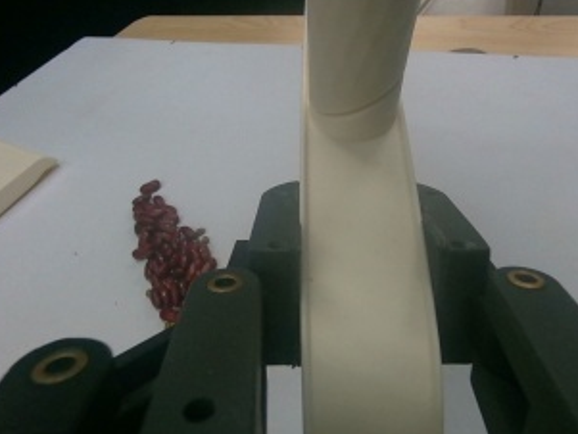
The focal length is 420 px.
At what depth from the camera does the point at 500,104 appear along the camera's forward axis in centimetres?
28.7

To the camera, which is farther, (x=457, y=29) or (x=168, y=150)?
(x=457, y=29)

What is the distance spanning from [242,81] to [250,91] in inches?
0.95

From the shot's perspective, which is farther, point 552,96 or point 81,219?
point 81,219

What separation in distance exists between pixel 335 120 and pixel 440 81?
0.875ft

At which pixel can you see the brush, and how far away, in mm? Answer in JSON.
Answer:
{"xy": [365, 279], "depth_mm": 81}

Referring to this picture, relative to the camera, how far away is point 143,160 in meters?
0.38

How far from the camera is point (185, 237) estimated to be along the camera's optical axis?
11.41 inches

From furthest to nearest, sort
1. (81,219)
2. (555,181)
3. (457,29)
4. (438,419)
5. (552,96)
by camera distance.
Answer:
(457,29)
(81,219)
(552,96)
(555,181)
(438,419)

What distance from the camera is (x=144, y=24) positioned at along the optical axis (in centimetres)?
66.5

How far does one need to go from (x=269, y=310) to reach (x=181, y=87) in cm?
41.1

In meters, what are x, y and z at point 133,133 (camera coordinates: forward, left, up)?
(0.411, 0.148, 0.080)

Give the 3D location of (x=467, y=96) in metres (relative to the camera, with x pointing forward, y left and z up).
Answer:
(0.302, -0.133, 0.090)

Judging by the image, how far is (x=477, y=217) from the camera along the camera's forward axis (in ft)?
0.76

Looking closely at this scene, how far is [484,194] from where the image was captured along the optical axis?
240 millimetres

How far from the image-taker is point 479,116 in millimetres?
285

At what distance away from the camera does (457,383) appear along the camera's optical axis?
179 millimetres

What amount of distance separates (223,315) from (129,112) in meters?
0.42
